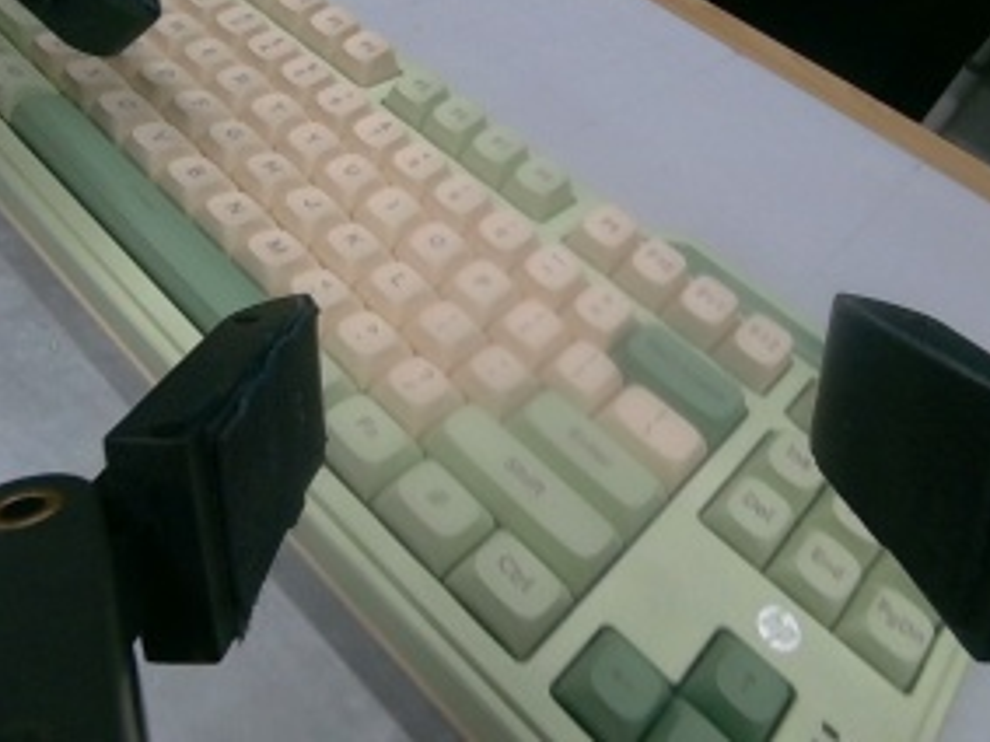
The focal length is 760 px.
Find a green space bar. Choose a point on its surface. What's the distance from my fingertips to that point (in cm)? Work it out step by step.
Where the fingertips would meet: pixel (569, 366), depth: about 11.2 cm
Green space bar: pixel (180, 257), depth: about 19.7 cm
Ahead = object depth - fingertip depth = 19.7 - 11.2 = 8.5 cm
Right of the fingertips: about -9.4 cm
Down from the fingertips: about -2.3 cm
Straight-line distance = sqrt(ahead^2 + right^2 + down^2) = sqrt(8.5^2 + (-9.4)^2 + (-2.3)^2) = 12.9 cm
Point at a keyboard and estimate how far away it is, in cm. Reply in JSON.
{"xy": [578, 533], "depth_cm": 16.8}
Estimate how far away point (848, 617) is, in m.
0.173
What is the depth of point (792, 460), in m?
0.191
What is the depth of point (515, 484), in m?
0.173
